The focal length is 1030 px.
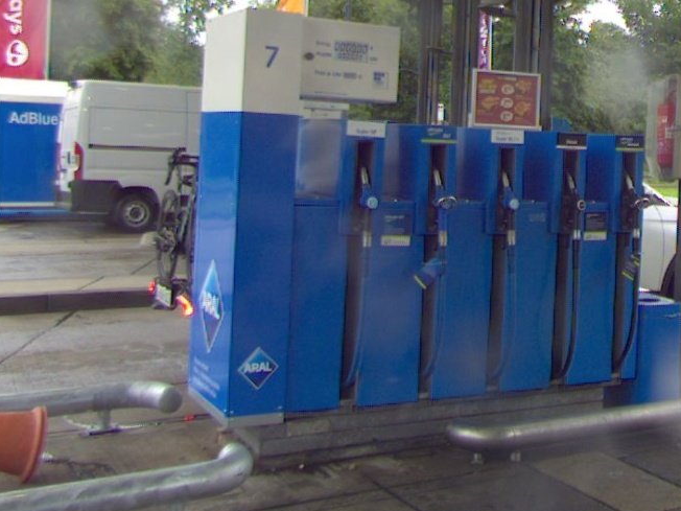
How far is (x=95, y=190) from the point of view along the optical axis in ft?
58.8

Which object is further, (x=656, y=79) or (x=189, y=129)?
(x=656, y=79)

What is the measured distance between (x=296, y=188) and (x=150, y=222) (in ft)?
11.6

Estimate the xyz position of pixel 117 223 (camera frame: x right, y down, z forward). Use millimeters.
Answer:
(-3617, -559, 18222)

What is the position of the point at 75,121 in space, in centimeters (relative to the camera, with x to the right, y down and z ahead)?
(-420, -213, 1772)

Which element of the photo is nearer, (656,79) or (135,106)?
(656,79)

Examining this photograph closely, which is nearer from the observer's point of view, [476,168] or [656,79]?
[476,168]

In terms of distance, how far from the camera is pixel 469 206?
5222mm

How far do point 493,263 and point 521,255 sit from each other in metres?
0.19

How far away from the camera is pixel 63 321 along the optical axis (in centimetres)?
870

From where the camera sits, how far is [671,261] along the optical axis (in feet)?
20.1

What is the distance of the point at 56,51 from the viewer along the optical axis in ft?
143

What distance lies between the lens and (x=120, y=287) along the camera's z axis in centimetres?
983

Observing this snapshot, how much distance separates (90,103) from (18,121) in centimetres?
281

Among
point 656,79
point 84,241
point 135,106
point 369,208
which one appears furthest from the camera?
point 135,106

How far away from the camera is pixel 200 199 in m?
4.91

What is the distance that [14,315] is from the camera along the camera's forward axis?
901 cm

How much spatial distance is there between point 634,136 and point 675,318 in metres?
1.28

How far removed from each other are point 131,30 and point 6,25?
1653cm

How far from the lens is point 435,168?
5099 mm

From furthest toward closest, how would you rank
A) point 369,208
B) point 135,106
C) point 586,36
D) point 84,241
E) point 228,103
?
point 586,36, point 135,106, point 84,241, point 369,208, point 228,103

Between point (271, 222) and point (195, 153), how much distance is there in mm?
622

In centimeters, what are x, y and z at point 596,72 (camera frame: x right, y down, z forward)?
(1483, -1010, 5772)
